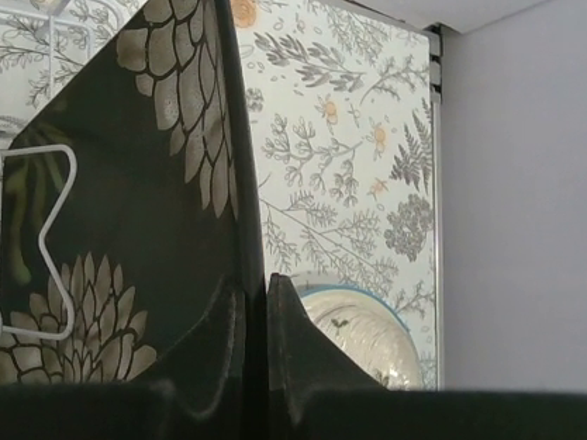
<question>Compare the depth of pixel <68, 117> and pixel <151, 172>. Which is farther?</question>
<answer>pixel <68, 117></answer>
<question>Compared with pixel <314, 34>, is pixel <282, 311> closer to the camera?</question>
<answer>yep</answer>
<question>Where along the depth axis is pixel <204, 301>, counting from the camera? Give it in cm. Leave out the unit.</question>
<answer>15.0</answer>
